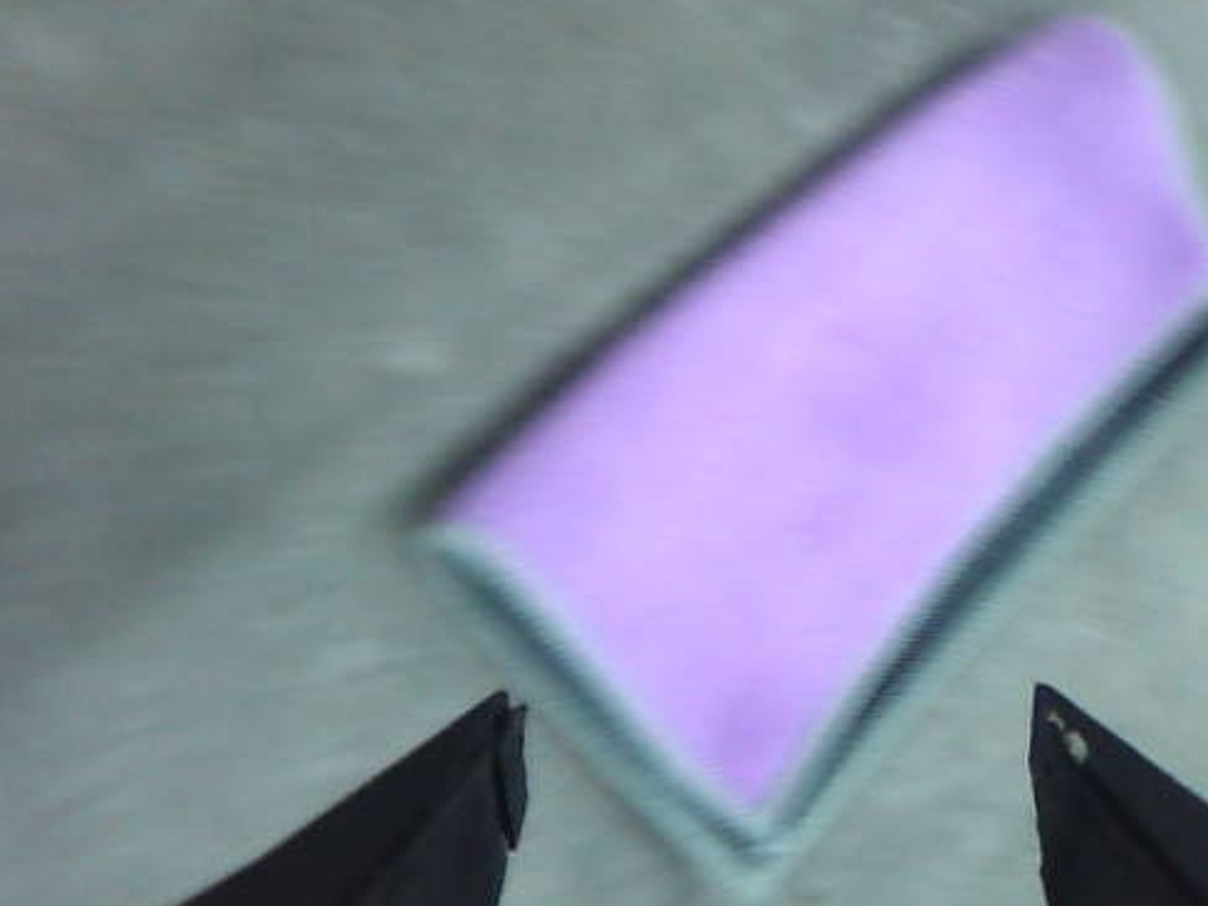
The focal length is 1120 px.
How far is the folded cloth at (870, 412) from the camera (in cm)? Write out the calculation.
Real size ≈ 12.4 cm
Edges: (708, 250), (1016, 558)
Size in the image = sqrt((1016 - 708)^2 + (558 - 250)^2) = 436 px
Distance from the camera = focal length * real size / size in the image = 1120 * 12.4 / 436 = 31.9 cm
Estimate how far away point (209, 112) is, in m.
0.24
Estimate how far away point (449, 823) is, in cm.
9.7
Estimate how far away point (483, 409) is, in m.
0.26
